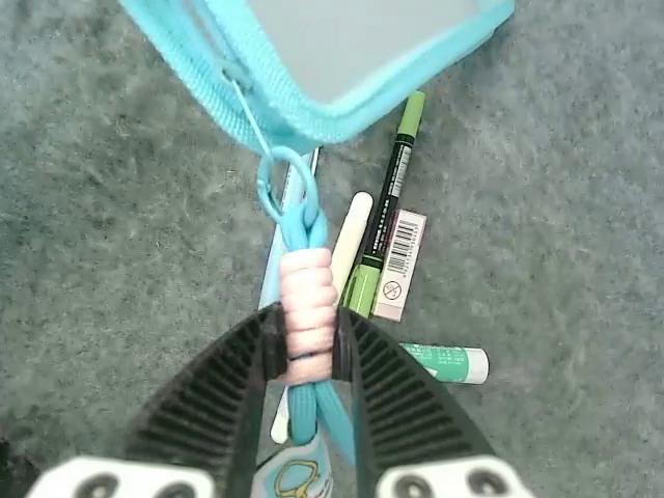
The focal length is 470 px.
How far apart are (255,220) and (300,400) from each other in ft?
0.47

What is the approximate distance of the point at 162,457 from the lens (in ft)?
0.26

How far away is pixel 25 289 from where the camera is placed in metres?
0.23

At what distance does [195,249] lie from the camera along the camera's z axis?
247 millimetres

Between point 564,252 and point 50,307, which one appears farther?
point 564,252

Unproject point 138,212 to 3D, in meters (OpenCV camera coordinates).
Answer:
(-0.105, -0.019, 0.241)

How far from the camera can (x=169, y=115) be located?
241 millimetres

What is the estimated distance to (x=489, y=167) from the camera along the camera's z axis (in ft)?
0.90

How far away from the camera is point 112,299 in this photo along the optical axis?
24.2 centimetres

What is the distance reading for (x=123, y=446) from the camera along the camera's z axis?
0.08 meters

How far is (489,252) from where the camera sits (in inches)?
10.83

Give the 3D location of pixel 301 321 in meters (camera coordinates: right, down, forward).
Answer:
(-0.011, 0.020, 0.129)

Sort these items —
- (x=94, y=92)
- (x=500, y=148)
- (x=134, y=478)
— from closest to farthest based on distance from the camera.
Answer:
1. (x=134, y=478)
2. (x=94, y=92)
3. (x=500, y=148)

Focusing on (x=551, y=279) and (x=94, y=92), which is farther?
(x=551, y=279)

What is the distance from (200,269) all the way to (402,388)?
6.83 inches

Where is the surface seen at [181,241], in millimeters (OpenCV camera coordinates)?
(-84, -4, 245)

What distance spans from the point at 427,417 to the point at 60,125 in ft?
0.76

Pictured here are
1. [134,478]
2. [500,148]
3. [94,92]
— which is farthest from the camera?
[500,148]

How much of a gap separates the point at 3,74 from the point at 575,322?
1.113 feet

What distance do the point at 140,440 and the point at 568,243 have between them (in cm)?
26.7

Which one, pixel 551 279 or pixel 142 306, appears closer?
pixel 142 306

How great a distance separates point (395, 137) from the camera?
26.3cm

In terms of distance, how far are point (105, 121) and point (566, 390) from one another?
0.990 feet
